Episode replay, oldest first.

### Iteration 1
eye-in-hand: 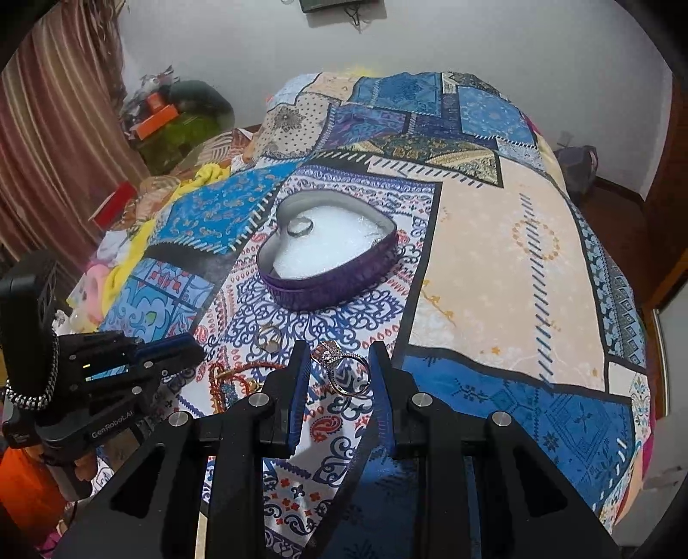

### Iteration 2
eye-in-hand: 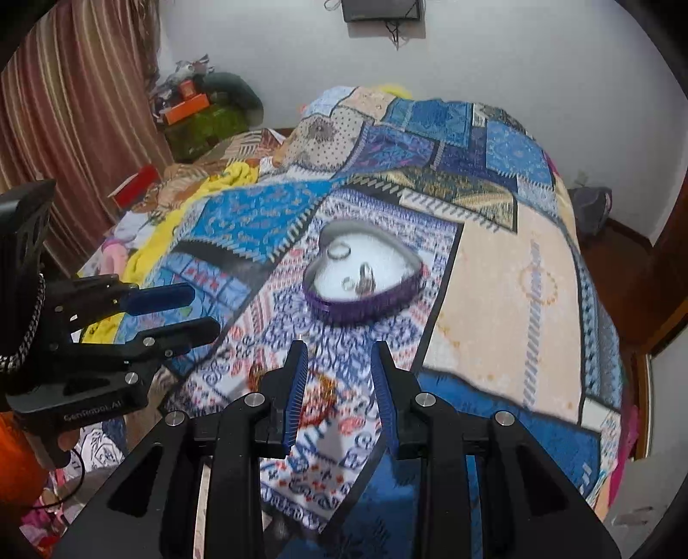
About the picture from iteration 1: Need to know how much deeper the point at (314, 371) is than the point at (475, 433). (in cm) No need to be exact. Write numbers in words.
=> nine centimetres
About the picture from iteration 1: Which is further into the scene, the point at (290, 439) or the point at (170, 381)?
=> the point at (170, 381)
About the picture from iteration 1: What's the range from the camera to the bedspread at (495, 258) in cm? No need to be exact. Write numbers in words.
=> nineteen centimetres
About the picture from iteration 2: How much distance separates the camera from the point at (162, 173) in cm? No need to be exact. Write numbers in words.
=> ninety-six centimetres
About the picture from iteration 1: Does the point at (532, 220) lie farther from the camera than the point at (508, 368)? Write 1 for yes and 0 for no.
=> 1
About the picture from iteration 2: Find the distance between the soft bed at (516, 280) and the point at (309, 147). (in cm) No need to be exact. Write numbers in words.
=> fifty-five centimetres
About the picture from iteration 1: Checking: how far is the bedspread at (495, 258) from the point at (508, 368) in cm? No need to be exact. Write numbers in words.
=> ten centimetres
